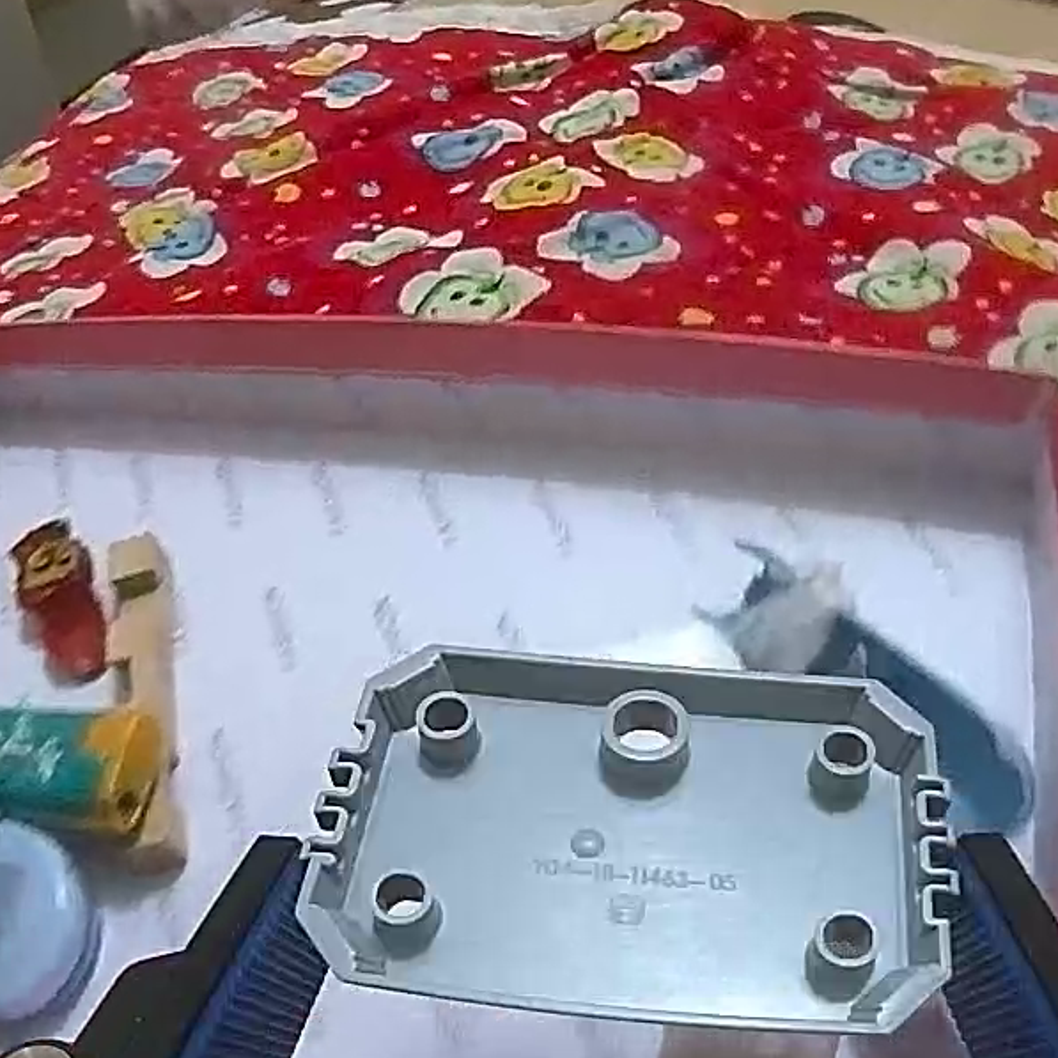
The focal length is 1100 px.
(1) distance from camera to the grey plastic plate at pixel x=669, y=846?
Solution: Roughly 11.5 cm from the viewpoint.
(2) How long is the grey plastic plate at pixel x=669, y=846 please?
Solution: It measures roughly 6.9 cm.
